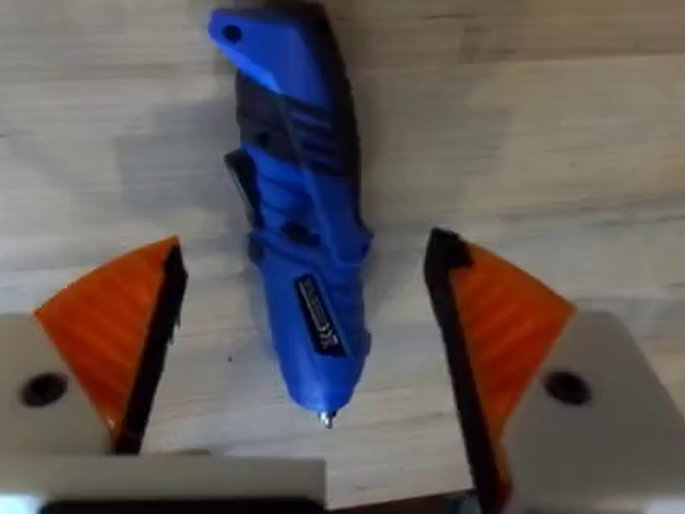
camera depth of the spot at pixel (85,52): 22.2 centimeters
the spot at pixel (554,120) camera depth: 29.4 centimeters
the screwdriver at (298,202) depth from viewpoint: 23.7 centimeters
